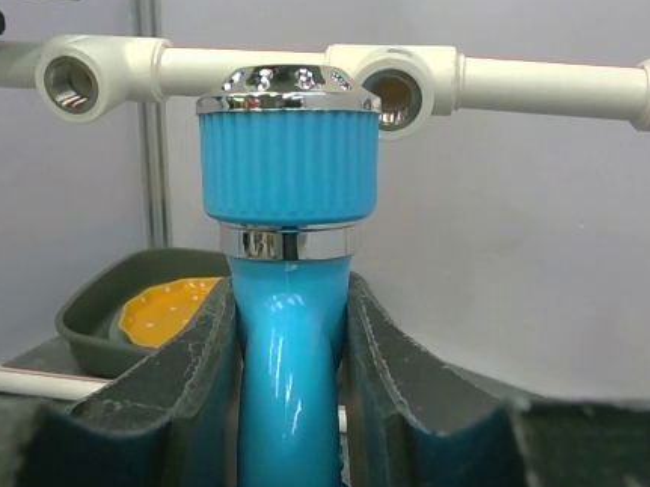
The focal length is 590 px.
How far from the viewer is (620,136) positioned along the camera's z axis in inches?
23.47

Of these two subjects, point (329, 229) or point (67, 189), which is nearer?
point (329, 229)

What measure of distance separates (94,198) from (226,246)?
0.79m

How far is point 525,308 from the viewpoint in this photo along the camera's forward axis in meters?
0.70

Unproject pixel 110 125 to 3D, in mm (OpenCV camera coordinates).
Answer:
(-309, -170, 830)

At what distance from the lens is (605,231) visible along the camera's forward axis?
63.5 centimetres

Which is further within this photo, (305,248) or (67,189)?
(67,189)

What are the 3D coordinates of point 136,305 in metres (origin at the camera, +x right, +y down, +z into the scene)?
(-0.243, 0.079, 0.753)

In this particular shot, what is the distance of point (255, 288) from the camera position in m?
0.12

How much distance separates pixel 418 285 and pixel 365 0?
35.7 centimetres

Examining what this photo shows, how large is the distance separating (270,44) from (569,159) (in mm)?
391

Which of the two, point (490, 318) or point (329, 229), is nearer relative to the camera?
point (329, 229)

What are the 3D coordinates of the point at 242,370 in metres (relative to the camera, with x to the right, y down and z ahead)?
(-0.017, 0.026, 0.121)

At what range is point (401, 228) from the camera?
75.2 cm

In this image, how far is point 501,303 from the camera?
0.72 meters

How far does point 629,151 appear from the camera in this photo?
59.6 cm

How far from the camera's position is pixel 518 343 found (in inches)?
28.42

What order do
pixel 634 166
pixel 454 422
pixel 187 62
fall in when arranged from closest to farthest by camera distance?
1. pixel 454 422
2. pixel 187 62
3. pixel 634 166

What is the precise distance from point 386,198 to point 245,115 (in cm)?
65.0

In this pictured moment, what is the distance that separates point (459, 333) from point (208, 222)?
41.0 cm

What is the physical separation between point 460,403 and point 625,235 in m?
0.62

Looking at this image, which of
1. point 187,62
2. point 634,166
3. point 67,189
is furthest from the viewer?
point 67,189

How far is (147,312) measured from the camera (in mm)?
753
